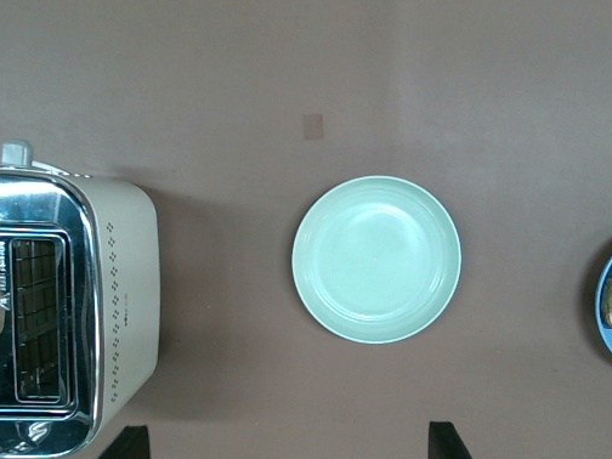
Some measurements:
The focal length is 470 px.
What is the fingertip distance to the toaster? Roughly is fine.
About 30 centimetres.
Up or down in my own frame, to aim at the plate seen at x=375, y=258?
Move up in the image.
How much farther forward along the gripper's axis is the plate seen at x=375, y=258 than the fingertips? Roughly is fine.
41 centimetres in the pointing direction.
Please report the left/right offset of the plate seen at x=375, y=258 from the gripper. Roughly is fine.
7 centimetres right, more or less.
